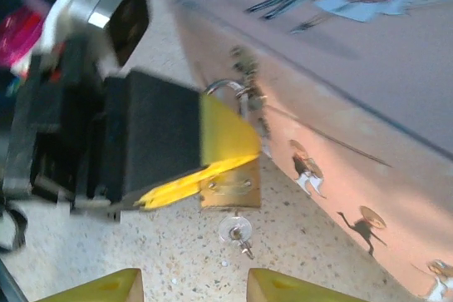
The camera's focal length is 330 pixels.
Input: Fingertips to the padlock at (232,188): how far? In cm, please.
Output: Approx. 7.0 cm
